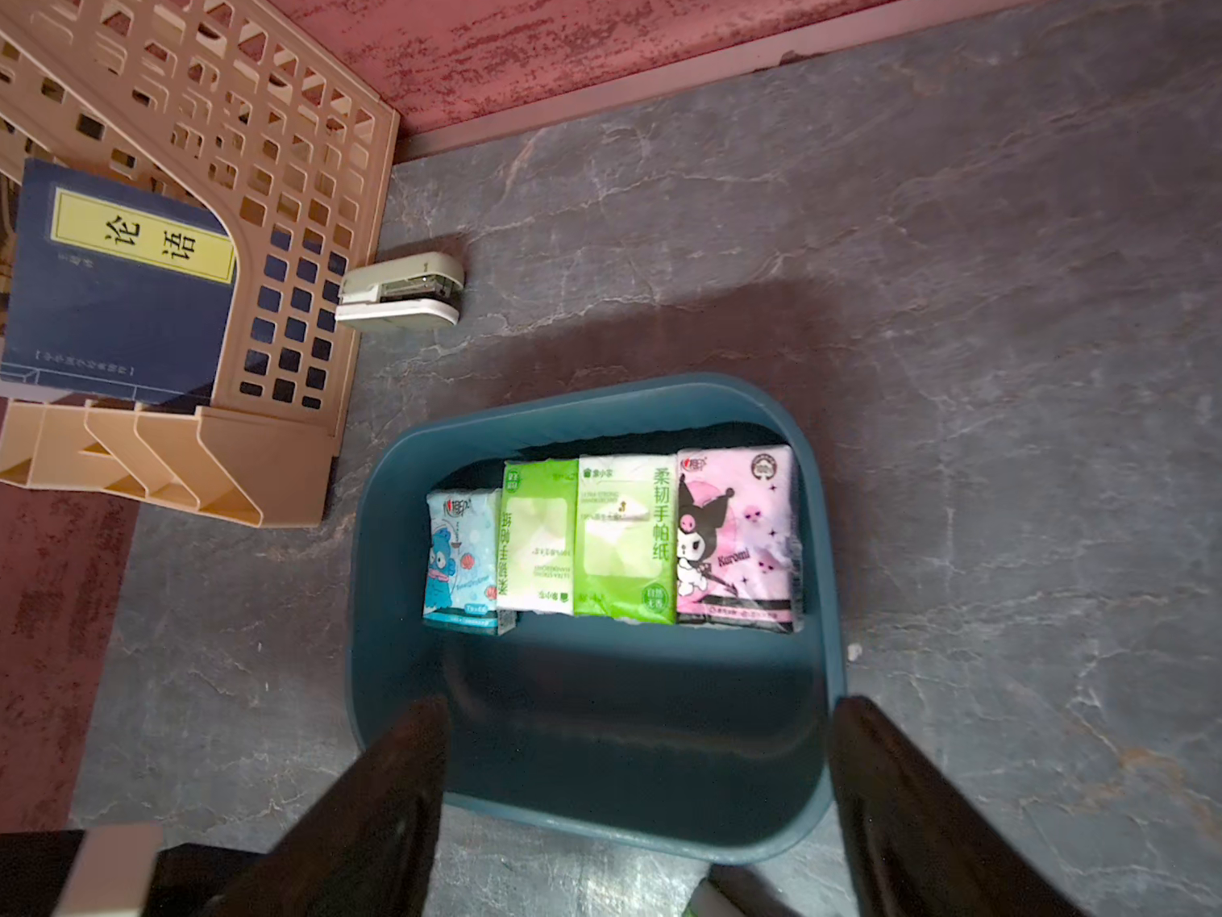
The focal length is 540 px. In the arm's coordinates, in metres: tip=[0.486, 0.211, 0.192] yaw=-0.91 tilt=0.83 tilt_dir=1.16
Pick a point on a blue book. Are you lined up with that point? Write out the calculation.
Blue book: pixel (126, 260)
Where the gripper would land, going straight down: (810, 633)
Gap right in the image ~ -0.395 m
Gap up in the image ~ 0.204 m
Image right, in the arm's axes = (cos(yaw), sin(yaw)) = (cos(-0.91), sin(-0.91)) = (0.614, -0.790)
Image up, in the arm's axes = (-sin(yaw), cos(yaw)) = (0.790, 0.614)
Move = gap right * image right + gap up * image up = -0.395 * (0.614, -0.790) + 0.204 * (0.790, 0.614) = (-0.081, 0.437) m
Target = tip + move = (0.486, 0.211) + (-0.081, 0.437) = (0.405, 0.648) m
Length of the move = sqrt((-0.081)**2 + 0.437**2) = 0.444 m
Lined up (within 0.02 m)? 0.444 >= 0.02, so no
